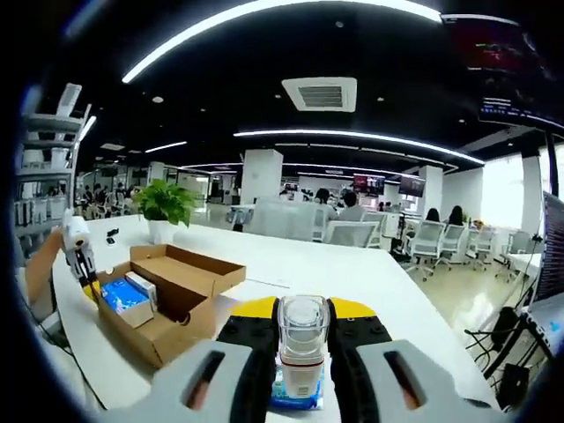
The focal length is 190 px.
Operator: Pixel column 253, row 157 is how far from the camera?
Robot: Approximately 4.4 metres.
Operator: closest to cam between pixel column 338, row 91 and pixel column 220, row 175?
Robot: Pixel column 338, row 91.
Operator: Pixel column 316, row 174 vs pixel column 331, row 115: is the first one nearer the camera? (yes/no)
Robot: No.
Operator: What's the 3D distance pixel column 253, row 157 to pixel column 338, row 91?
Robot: Approximately 2.9 metres.
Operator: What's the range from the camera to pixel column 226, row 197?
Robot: Approximately 4.6 metres.
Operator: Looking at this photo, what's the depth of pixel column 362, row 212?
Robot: Approximately 2.4 metres.
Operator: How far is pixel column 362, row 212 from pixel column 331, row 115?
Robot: Approximately 1.9 metres.
